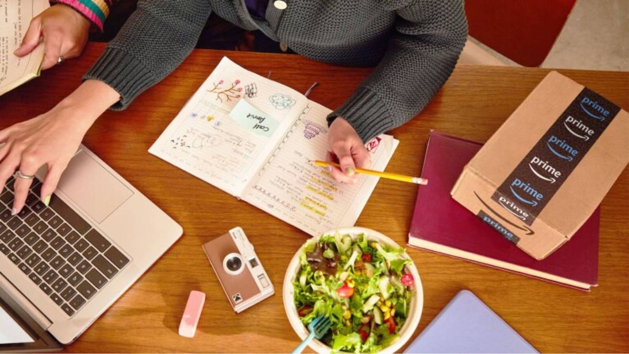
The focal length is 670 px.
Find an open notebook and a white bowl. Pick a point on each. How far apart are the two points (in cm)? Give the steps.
Open notebook: pixel (267, 150), depth ≈ 97.6 cm
White bowl: pixel (353, 234), depth ≈ 83.8 cm
Offset across the image ≈ 16.1 cm
Depth offset = 97.6 - 83.8 = 13.8 cm
Straight-line distance = √(offset across the image² + depth offset²) = √(16.1² + 13.8²) = 21.2 cm
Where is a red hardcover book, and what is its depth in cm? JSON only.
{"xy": [478, 235], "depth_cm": 89.8}
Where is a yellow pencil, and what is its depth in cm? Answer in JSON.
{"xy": [378, 174], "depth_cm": 89.8}
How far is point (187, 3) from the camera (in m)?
1.05
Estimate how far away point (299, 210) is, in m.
0.93
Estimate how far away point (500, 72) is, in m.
1.03
